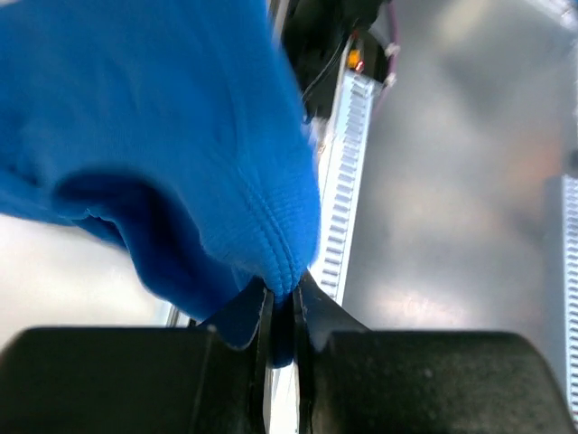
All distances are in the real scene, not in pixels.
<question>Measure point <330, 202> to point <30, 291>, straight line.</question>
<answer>10.2 inches</answer>
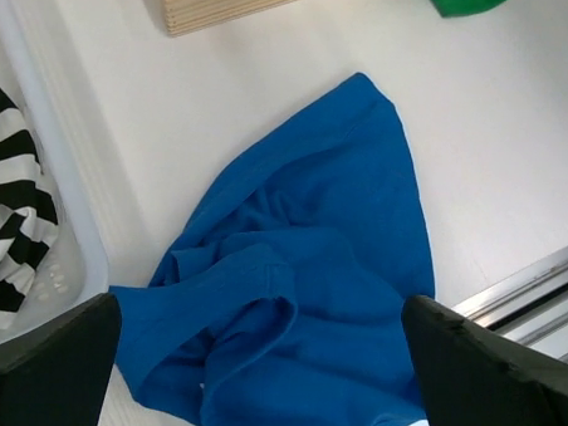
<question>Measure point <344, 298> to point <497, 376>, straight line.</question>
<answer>10.4 inches</answer>
